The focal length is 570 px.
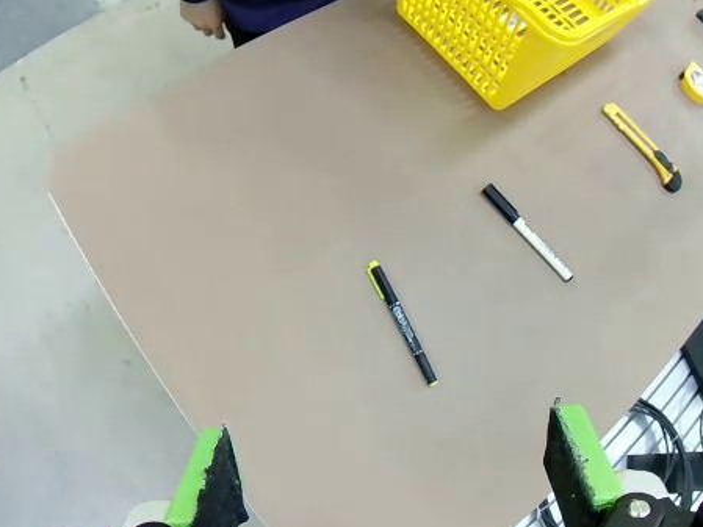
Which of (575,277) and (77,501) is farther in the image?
(77,501)

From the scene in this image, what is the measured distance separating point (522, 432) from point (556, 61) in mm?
397

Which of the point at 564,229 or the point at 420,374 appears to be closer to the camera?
the point at 420,374

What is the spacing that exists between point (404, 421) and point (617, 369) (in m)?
0.245

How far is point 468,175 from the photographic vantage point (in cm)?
61.2

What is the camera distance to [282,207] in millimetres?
571

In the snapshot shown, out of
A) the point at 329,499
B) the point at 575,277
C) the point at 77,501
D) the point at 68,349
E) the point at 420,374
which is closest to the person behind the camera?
the point at 329,499

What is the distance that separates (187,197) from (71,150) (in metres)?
0.149

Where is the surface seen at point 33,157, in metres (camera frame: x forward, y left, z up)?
(1.474, 0.938, 0.312)

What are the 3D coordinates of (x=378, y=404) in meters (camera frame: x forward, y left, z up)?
(0.522, -0.025, -0.132)

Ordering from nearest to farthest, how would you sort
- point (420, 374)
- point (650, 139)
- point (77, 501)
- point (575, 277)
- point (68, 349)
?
point (420, 374), point (575, 277), point (650, 139), point (77, 501), point (68, 349)

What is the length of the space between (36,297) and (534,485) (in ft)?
4.339

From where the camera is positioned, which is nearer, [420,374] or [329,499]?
[329,499]

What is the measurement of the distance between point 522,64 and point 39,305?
132.1 centimetres

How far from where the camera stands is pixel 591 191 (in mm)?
630

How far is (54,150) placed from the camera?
4.896ft

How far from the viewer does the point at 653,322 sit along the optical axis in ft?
1.931

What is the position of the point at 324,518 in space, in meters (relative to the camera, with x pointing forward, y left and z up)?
(0.482, 0.024, -0.233)

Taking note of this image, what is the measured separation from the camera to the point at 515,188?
0.616 meters

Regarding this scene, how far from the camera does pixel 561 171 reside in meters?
0.633

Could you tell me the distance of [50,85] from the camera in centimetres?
156.1

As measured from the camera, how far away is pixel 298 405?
0.512 m

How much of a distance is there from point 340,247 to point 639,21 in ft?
2.020
